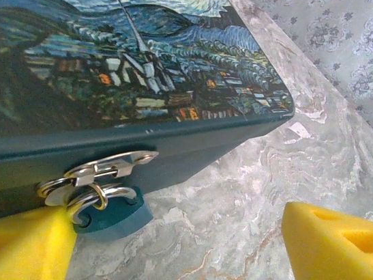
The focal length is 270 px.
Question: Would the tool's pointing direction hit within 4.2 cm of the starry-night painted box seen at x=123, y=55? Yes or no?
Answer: No.

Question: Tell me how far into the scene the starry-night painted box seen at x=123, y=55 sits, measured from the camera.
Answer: 7.3 cm.

